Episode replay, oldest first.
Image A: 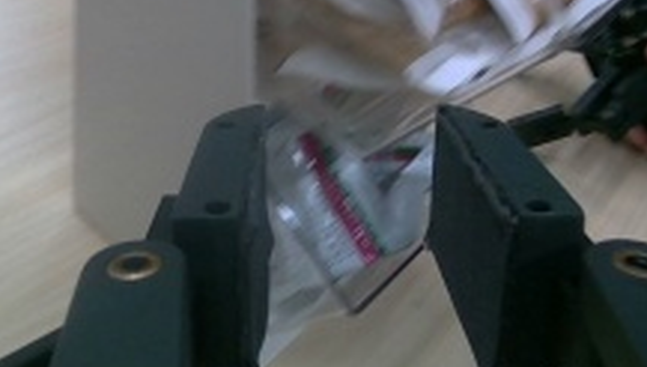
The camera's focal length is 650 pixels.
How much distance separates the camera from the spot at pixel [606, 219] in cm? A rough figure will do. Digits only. 43
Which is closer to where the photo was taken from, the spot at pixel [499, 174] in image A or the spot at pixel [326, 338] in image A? spot at pixel [499, 174] in image A
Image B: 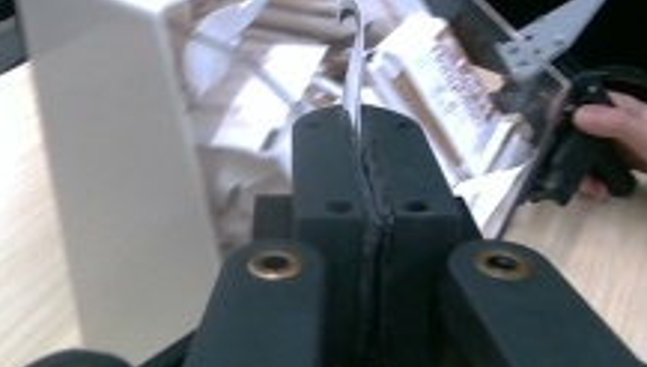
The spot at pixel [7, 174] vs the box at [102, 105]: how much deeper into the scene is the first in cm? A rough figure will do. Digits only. 26
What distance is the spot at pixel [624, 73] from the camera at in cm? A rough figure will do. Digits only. 47
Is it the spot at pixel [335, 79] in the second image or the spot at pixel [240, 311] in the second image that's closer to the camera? spot at pixel [240, 311] in the second image
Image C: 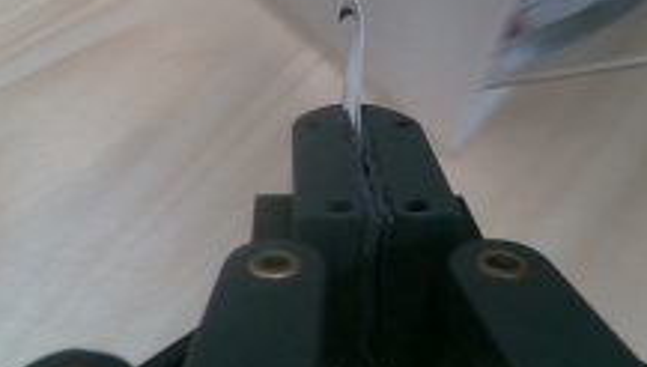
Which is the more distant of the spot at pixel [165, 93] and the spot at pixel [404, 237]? spot at pixel [165, 93]
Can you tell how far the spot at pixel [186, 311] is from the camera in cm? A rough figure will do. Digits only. 13
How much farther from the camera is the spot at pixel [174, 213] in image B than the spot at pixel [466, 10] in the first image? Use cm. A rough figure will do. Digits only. 5
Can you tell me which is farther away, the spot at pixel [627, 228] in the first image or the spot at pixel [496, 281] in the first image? spot at pixel [627, 228] in the first image
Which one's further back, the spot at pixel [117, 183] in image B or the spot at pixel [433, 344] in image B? spot at pixel [117, 183] in image B
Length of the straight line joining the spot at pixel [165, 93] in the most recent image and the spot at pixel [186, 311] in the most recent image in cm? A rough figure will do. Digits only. 5
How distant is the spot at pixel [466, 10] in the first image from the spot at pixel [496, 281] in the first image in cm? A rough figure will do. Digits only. 12
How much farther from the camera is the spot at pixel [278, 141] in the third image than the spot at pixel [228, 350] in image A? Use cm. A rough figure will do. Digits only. 7
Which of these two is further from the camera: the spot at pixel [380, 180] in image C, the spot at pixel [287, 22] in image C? spot at pixel [287, 22] in image C
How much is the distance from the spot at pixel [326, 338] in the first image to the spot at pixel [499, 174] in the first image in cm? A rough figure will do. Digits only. 24
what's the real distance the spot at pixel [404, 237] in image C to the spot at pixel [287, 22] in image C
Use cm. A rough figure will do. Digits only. 10
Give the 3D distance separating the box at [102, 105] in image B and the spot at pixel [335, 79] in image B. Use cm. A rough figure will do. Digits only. 9
